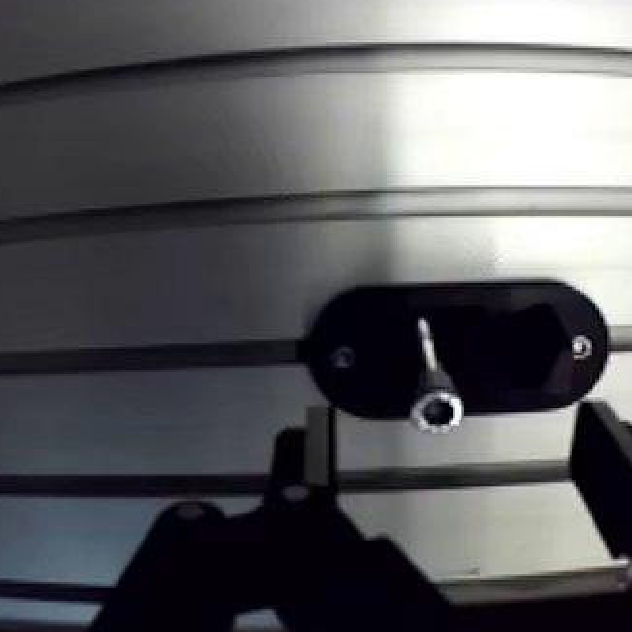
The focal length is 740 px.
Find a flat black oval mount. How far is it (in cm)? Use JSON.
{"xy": [519, 353], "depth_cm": 23.4}
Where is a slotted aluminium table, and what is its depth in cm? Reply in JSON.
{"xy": [95, 158], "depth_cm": 24.1}
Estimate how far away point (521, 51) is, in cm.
23.4
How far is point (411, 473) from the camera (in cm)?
27.4
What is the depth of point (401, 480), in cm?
27.4
